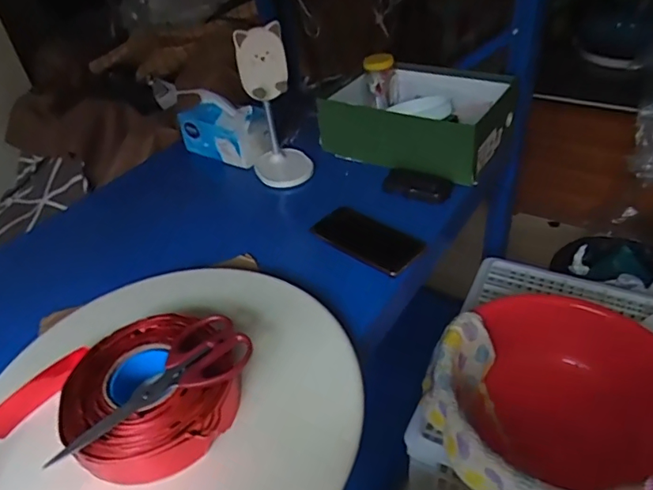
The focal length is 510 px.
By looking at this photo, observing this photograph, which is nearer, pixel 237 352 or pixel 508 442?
pixel 237 352

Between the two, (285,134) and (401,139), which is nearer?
(401,139)

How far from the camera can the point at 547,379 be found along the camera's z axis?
2.534 feet

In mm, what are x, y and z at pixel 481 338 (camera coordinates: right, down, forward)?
(232, 140, 762)

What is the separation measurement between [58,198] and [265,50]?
796 mm

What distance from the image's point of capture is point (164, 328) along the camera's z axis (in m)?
0.563

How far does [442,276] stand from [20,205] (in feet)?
3.783

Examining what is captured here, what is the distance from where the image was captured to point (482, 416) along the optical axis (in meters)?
0.762

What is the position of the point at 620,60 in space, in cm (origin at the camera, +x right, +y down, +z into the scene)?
(80.7, -50.6, 139.3)

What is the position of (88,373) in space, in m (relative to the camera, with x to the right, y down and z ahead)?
(-0.246, 0.132, 0.524)

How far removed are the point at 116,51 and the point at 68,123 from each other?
0.334 m

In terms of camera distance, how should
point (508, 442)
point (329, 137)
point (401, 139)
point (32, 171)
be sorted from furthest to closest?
1. point (32, 171)
2. point (329, 137)
3. point (401, 139)
4. point (508, 442)

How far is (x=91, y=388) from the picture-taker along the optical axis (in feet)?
1.670

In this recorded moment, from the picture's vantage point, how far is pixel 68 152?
127.9 cm

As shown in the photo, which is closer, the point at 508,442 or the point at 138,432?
the point at 138,432

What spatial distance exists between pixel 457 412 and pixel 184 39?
1.245 metres

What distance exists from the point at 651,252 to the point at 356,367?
3.097ft

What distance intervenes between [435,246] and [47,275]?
0.827 meters

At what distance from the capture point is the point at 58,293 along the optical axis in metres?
1.057

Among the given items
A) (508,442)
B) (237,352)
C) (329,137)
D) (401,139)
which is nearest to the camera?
(237,352)

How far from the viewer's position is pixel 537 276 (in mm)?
977

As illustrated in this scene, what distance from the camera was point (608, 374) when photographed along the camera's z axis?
750mm

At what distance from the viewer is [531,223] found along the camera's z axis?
173.0 cm
